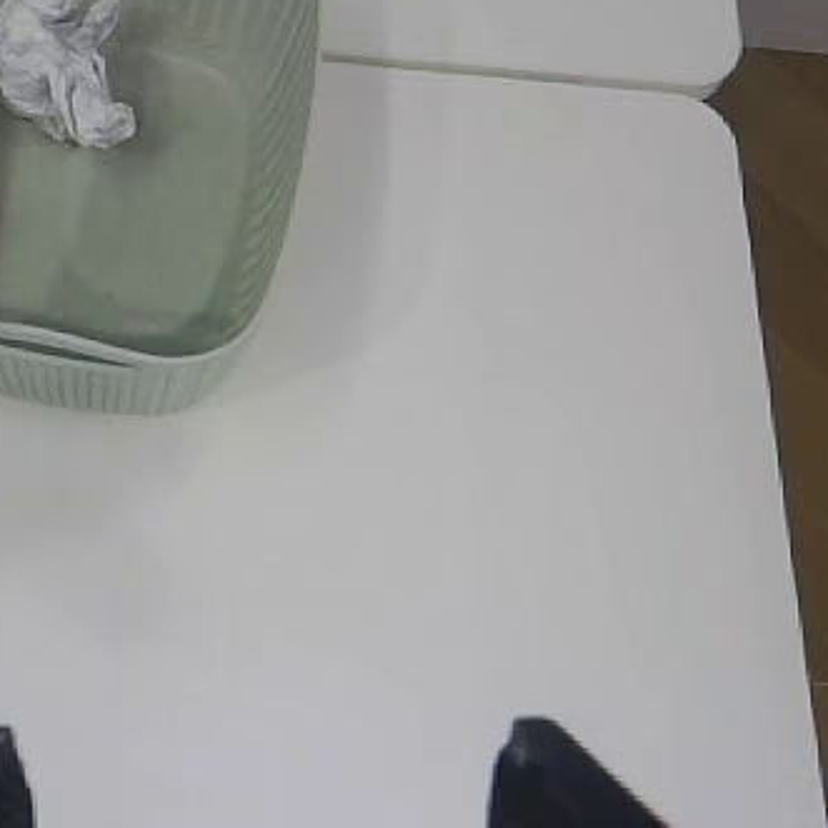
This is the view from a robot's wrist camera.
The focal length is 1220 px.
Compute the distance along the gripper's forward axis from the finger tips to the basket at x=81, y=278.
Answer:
~41cm
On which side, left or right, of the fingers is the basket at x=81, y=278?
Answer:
left
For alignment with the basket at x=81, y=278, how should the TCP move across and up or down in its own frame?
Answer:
7cm left / 6cm down
